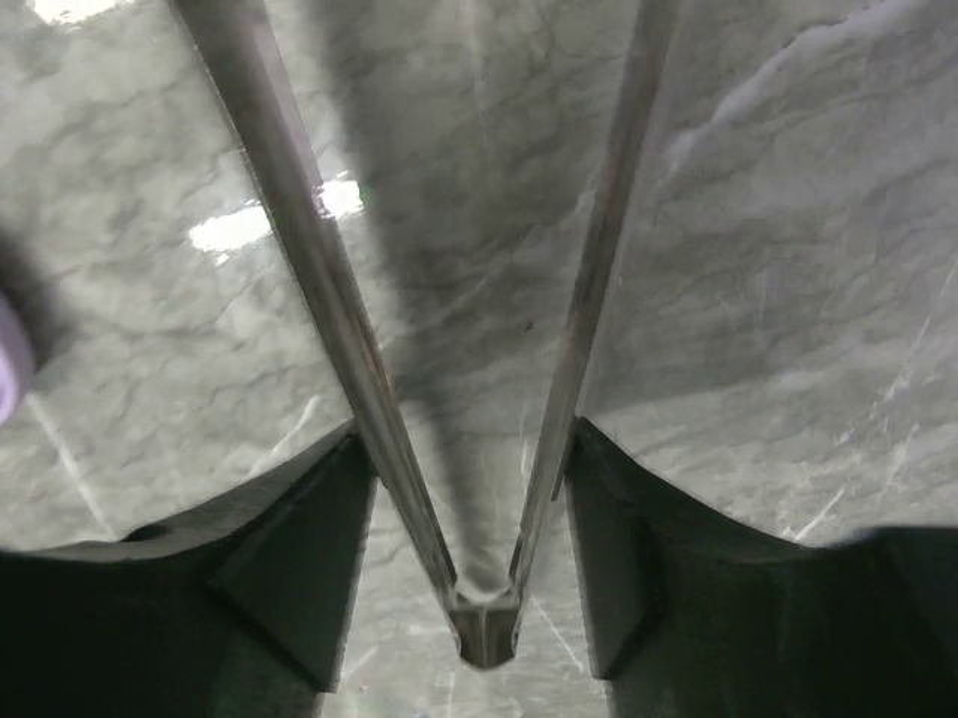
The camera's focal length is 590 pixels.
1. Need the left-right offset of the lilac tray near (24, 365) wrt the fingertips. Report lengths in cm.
Left: 10.8 cm.
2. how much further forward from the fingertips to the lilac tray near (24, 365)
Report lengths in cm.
0.7 cm.
